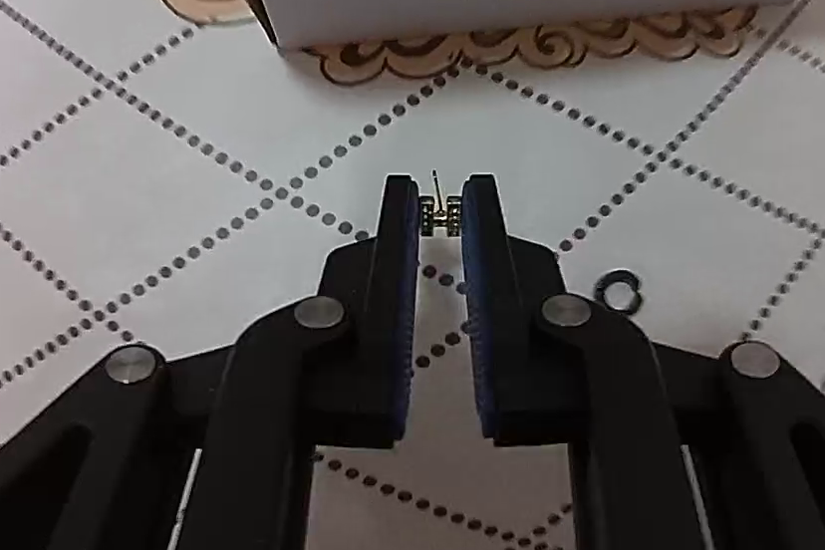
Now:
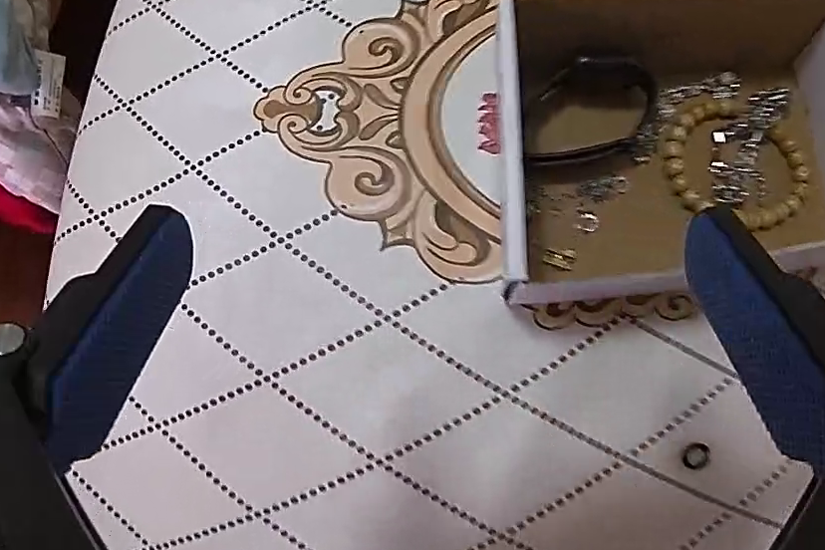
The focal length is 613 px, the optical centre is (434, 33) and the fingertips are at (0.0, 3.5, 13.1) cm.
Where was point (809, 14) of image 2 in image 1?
out of view
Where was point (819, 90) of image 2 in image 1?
out of view
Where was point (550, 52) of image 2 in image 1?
out of view
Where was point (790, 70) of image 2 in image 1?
out of view
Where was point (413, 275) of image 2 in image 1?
[149, 20]
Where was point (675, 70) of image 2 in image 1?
out of view
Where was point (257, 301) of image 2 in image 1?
out of view
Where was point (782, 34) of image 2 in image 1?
out of view
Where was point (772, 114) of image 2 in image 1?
out of view
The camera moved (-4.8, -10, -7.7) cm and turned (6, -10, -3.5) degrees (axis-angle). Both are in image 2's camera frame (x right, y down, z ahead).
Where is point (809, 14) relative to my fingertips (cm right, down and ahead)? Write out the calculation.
Match in image 1: out of view, so can't triangulate
Depth ≈ 26.5 cm
Right of the camera ≈ 18.7 cm
Down from the camera ≈ -0.9 cm
From the fingertips = (right, down, depth) - fingertips = (18.7, -0.9, 26.5) - (0.0, 3.5, 13.1) = (18.7, -4.4, 13.4) cm
If I closed now, would that point be between the fingertips? no
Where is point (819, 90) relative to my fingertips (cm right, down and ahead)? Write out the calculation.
Match in image 1: out of view, so can't triangulate
Depth ≈ 27.8 cm
Right of the camera ≈ 20.4 cm
Down from the camera ≈ 3.0 cm
From the fingertips = (right, down, depth) - fingertips = (20.4, 3.0, 27.8) - (0.0, 3.5, 13.1) = (20.4, -0.5, 14.7) cm
If I closed now, would that point be between the fingertips? no
